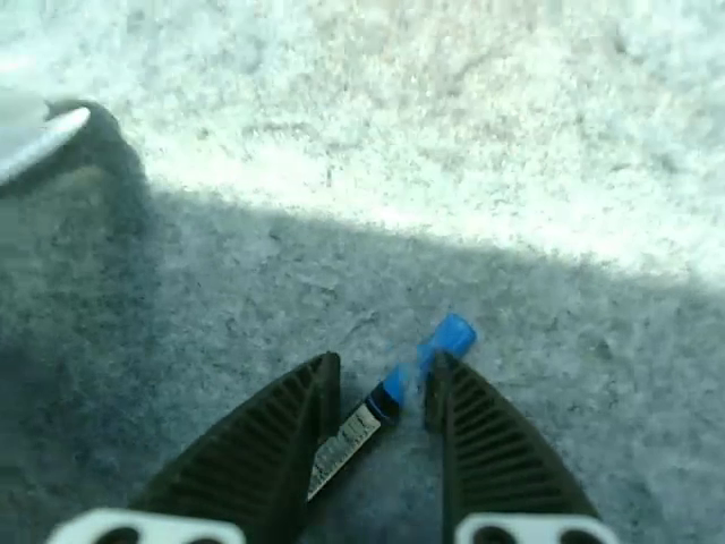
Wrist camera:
Q1. Compute the norm of the vector from the spot at (158, 348) to the blue-capped pen seen at (425, 351). Report lengths in metres.
A1. 0.077 metres

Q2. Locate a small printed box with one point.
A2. I can't answer that: there isn't a small printed box in the photo.

Q3. Looking at this photo, what's the depth of the spot at (620, 331)? Report lengths in metres.
A3. 0.127 metres

Q4. Depth to the spot at (400, 74), please. Report lengths in metres.
A4. 0.134 metres

